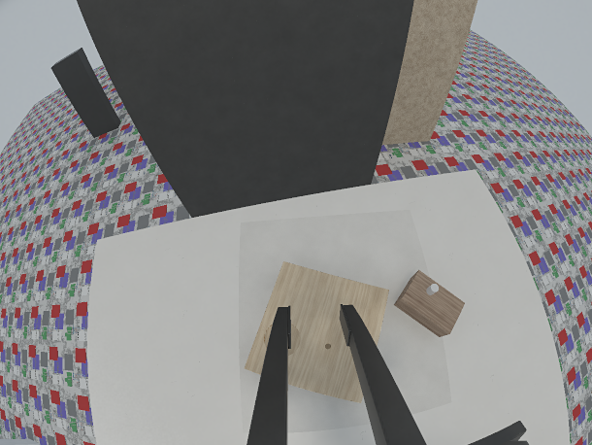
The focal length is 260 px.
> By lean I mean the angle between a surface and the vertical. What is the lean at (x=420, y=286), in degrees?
90 deg
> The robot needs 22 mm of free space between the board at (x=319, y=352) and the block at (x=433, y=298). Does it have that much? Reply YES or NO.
NO
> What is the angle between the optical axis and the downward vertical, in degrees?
31 deg
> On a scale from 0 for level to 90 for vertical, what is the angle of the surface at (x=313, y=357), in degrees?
0 deg
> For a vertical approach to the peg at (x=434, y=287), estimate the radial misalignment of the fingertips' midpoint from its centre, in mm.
134 mm
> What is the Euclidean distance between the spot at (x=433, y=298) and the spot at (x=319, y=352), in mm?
133 mm
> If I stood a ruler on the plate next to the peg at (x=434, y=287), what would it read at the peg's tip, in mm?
12 mm
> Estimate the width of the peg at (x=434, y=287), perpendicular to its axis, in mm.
10 mm
